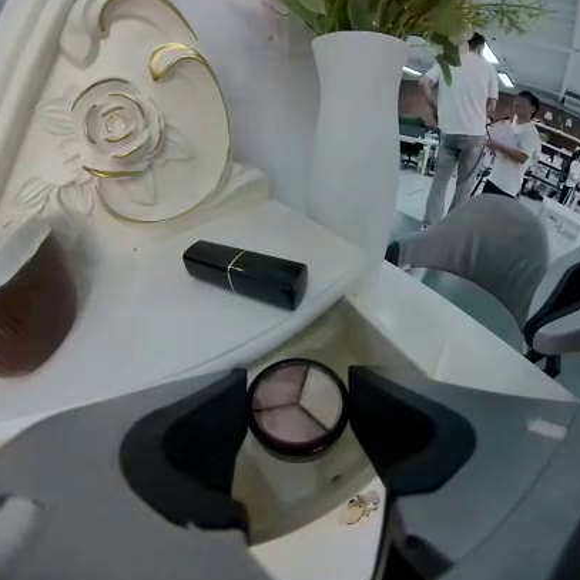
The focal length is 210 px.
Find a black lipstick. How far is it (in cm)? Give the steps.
Position in the image: (245, 272)
Endpoints: (238, 293), (249, 250)
Size in pixels = sqrt((249 - 238)**2 + (293 - 250)**2) = 44 px
Physical size ~ 2.4 cm
Depth = focal length * physical size / size in pixels = 210 * 2.4 / 44 = 11.5 cm
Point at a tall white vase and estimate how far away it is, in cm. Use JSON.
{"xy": [358, 141], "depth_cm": 15.0}
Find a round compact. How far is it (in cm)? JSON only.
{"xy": [298, 405], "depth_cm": 8.5}
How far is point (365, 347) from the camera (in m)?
0.143
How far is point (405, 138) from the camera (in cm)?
394.0
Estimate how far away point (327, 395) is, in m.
0.088
